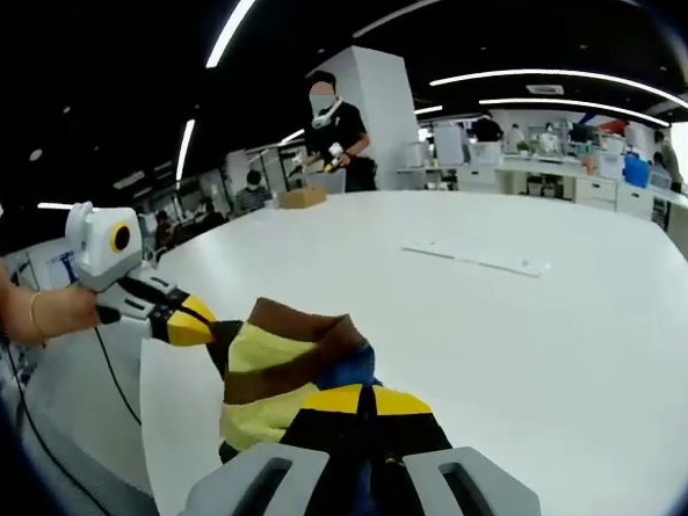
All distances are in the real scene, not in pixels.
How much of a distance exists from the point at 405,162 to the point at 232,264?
2529mm

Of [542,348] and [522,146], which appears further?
[522,146]

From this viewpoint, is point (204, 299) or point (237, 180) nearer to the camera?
point (204, 299)

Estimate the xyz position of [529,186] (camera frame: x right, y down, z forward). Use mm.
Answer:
(3372, -1394, 3450)

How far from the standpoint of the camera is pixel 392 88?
102.83 inches

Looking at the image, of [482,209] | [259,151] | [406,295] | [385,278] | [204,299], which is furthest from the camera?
[259,151]

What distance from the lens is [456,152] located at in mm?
2068

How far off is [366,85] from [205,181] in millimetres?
4207

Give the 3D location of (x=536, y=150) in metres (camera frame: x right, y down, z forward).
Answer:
(4.044, -2.415, 3.698)

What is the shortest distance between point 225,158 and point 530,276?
6085 mm

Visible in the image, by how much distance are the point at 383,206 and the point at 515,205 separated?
1.643 feet

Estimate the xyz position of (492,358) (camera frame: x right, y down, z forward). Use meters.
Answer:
(0.151, 0.103, 0.204)

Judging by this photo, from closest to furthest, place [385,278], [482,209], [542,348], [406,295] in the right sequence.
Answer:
[542,348]
[406,295]
[385,278]
[482,209]

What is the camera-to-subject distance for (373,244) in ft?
1.914

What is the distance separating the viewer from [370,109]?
245.5 centimetres

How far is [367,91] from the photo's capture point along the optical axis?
7.835 feet

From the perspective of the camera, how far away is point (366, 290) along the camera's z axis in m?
0.393

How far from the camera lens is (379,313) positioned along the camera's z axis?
328 millimetres

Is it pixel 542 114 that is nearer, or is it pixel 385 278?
pixel 385 278

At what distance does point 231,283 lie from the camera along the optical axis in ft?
1.822

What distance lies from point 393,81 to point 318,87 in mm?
1916

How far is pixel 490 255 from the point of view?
15.73 inches

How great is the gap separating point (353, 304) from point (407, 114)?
10.807 feet
